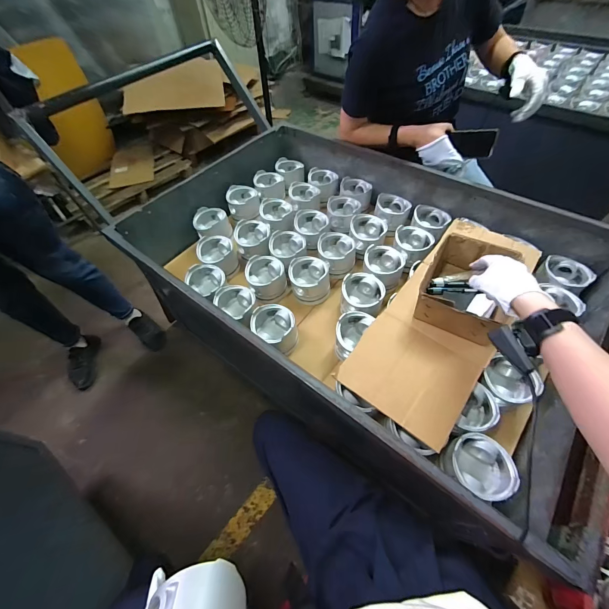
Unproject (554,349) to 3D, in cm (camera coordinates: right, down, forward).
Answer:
(31.4, 5.7, 37.8)

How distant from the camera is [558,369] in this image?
373mm

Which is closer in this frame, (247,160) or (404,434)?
(404,434)

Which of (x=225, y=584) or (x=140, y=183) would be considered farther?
(x=140, y=183)

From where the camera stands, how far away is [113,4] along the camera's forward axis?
5.534 ft

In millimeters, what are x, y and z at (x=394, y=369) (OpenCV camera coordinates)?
(184, 132, 613)

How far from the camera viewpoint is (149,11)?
1795mm

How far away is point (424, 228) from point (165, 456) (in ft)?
3.854

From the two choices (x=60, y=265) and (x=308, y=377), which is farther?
(x=60, y=265)

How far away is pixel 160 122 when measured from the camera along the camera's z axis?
6.726 ft

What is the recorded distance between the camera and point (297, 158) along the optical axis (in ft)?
3.581

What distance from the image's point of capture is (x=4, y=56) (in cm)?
119.6

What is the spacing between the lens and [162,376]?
1.282 m

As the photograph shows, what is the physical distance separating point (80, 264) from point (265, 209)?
2.162 ft

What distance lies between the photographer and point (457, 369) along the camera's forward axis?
0.586m

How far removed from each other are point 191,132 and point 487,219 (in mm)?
1913

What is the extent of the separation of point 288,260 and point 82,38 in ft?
6.505

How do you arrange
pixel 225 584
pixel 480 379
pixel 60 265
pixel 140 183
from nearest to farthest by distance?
pixel 225 584 → pixel 480 379 → pixel 60 265 → pixel 140 183

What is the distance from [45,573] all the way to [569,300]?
1.200m

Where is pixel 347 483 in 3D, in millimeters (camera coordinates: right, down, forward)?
(78, 323, 540)

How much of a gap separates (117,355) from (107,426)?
0.295 metres

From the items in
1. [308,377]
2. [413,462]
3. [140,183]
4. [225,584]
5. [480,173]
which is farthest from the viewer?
[140,183]

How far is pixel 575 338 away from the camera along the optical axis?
36.4cm
